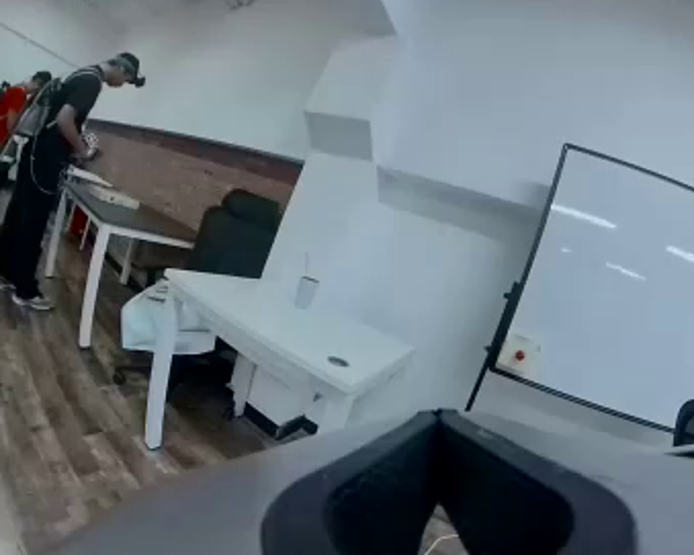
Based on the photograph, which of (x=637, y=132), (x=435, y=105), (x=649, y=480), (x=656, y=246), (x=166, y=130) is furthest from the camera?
(x=166, y=130)

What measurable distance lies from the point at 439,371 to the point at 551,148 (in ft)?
3.616

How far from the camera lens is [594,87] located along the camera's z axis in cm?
93.3

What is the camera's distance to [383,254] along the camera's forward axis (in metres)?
1.502

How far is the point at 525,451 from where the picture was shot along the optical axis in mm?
67

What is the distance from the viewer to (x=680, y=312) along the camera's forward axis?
0.636m

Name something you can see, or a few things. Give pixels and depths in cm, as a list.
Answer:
- white table (283,328): 96.1 cm
- whiteboard (652,297): 69.2 cm
- small cup (308,289): 121.7 cm

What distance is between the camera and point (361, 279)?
155.0 centimetres

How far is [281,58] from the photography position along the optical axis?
194.6 centimetres

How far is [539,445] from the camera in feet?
0.221

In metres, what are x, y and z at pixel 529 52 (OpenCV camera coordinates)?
(0.807, -1.094, 1.086)

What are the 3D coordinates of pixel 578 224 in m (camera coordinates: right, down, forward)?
(0.764, -0.180, 0.834)

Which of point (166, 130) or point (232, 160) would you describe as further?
point (166, 130)

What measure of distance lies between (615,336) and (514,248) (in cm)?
57.4

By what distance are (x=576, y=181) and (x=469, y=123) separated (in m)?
0.567

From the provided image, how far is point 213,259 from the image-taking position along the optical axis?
1742 mm

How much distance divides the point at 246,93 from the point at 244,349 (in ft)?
6.428

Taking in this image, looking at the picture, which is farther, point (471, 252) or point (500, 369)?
point (471, 252)
